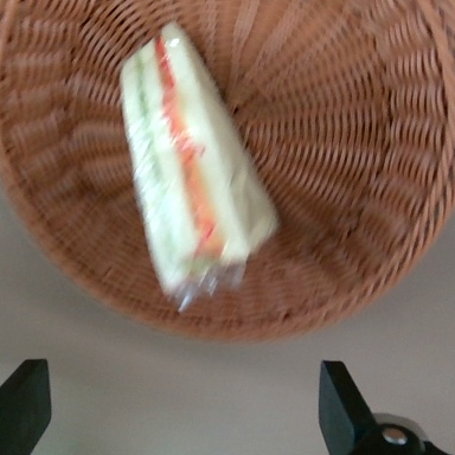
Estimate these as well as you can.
How far are the fingers' ends from the basket at pixel [375, 107]?
20.7 cm
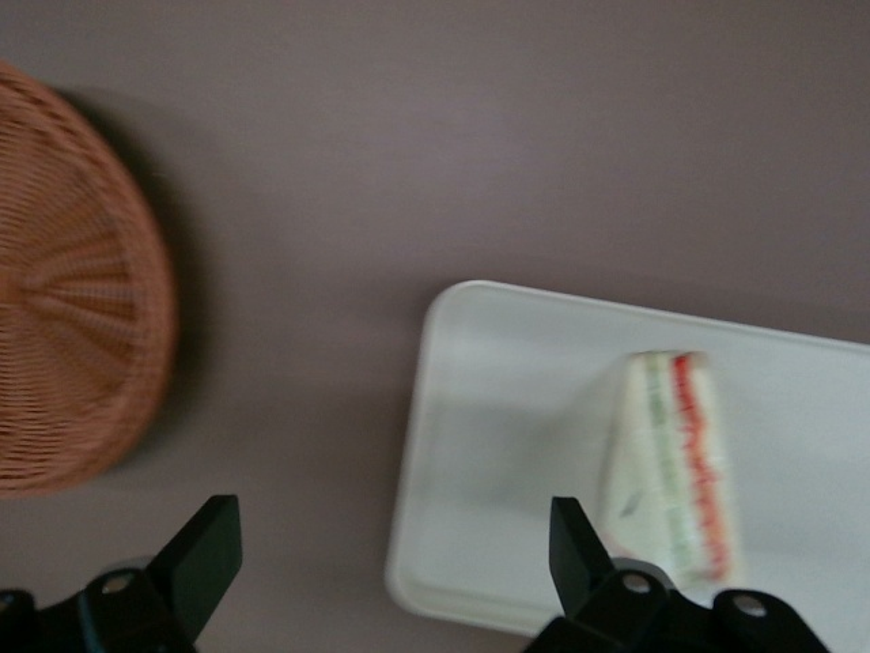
How far are the fingers' ends from the reddish-brown wicker basket at pixel [68, 353]?
33.9 cm
